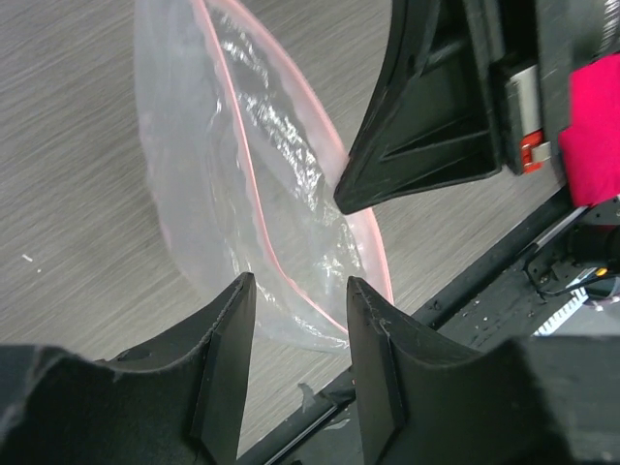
1. Report the depth value at the spot at x=286, y=385.
(A) 80 centimetres
(B) 28 centimetres
(C) 17 centimetres
(D) 48 centimetres
(D) 48 centimetres
2. What is the distance between the camera and the spot at x=536, y=162?
(A) 10 centimetres
(B) 16 centimetres
(B) 16 centimetres
3. Depth of the spot at x=428, y=387 from the viewer?
(A) 9 centimetres
(B) 5 centimetres
(C) 15 centimetres
(B) 5 centimetres
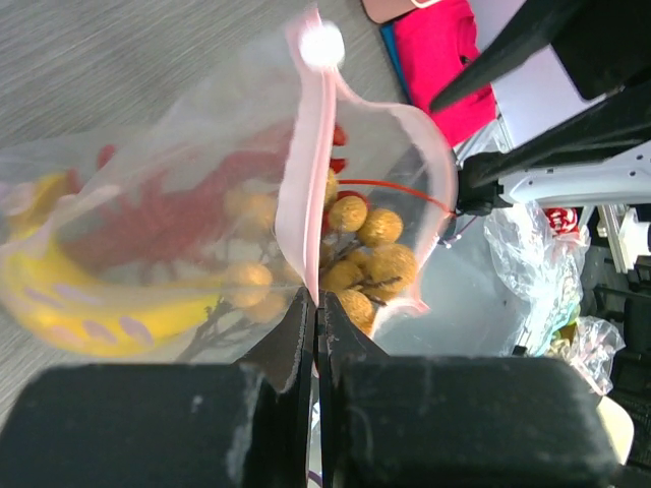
4. Report the depth value at the spot at x=466, y=243.
(A) 76 centimetres
(B) 122 centimetres
(A) 76 centimetres
5. What is the distance between the camera and the spot at x=637, y=137?
(A) 9 centimetres
(B) 4 centimetres
(C) 18 centimetres
(D) 2 centimetres
(C) 18 centimetres
6. Depth of the spot at x=383, y=467 from the viewer? Round it.
3 centimetres.
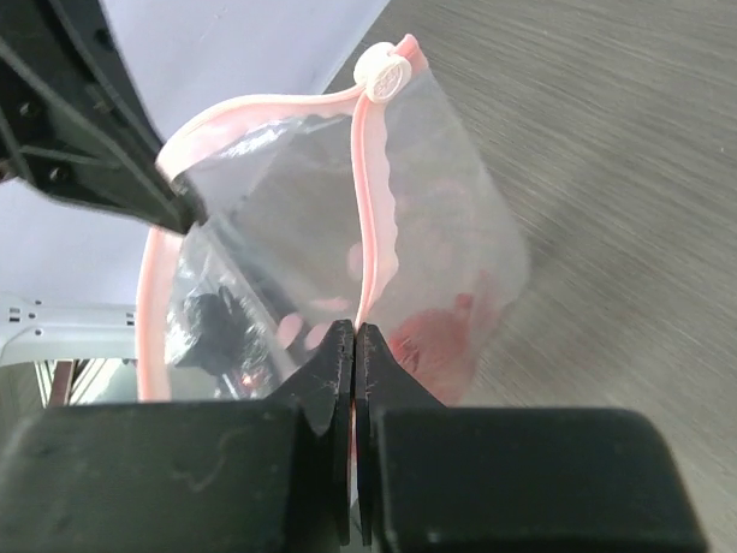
7. Report the depth value at the spot at x=123, y=210.
(A) 21 centimetres
(B) 10 centimetres
(A) 21 centimetres
8. What is the distance between the camera and the spot at x=219, y=172?
(A) 180 centimetres
(B) 20 centimetres
(C) 86 centimetres
(D) 41 centimetres
(B) 20 centimetres
9. Depth of the spot at x=588, y=1 from the viewer?
(A) 6 centimetres
(B) 27 centimetres
(C) 13 centimetres
(D) 54 centimetres
(D) 54 centimetres
